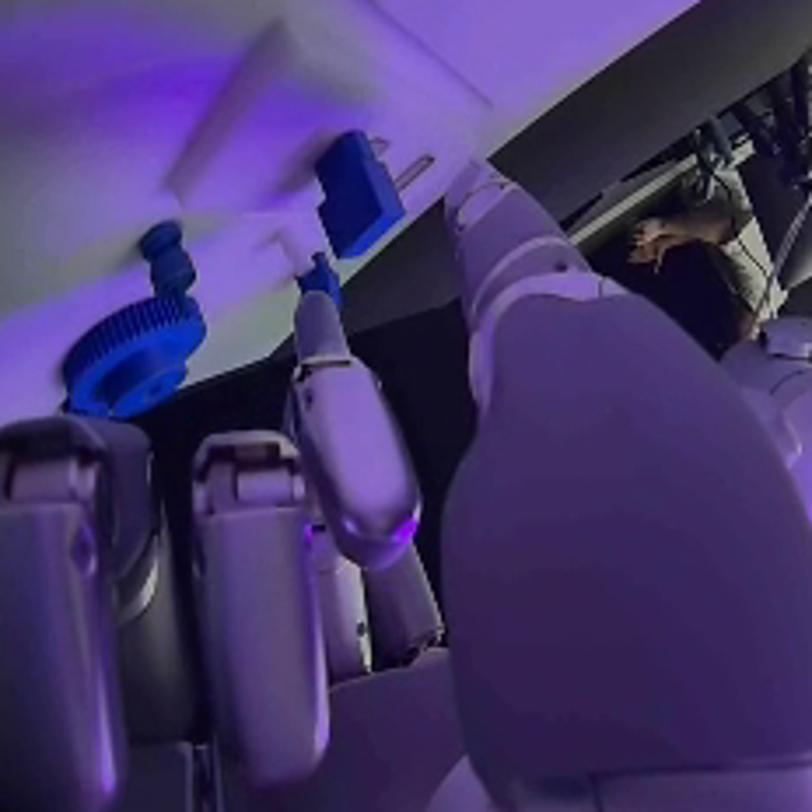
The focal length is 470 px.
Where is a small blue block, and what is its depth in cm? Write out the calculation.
Position in the image: (362, 197)
Edge pixels: (330, 149), (377, 243)
Size in pixels = sqrt((377 - 330)^2 + (243 - 149)^2) = 105 px
Actual size ≈ 2.9 cm
Distance from the camera = focal length * actual size / size in pixels = 470 * 2.9 / 105 = 13.0 cm
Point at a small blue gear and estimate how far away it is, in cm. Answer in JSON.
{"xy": [131, 362], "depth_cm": 15.4}
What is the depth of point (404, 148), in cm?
16.2
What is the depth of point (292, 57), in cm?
9.1
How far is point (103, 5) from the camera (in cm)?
5.6
